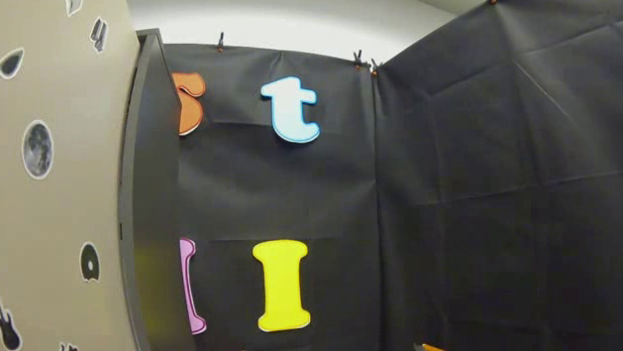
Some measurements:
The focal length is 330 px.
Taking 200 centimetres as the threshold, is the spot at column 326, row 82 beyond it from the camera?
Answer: nope
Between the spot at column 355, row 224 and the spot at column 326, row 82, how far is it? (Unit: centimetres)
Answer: ~62.3 centimetres
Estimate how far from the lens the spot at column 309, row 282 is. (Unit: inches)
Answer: Looks like 38.2 inches.
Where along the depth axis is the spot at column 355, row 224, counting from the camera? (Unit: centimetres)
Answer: 108.7 centimetres.
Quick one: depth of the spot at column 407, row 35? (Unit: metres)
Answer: The camera is 1.543 metres from the spot at column 407, row 35.
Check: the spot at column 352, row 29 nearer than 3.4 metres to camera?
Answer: yep
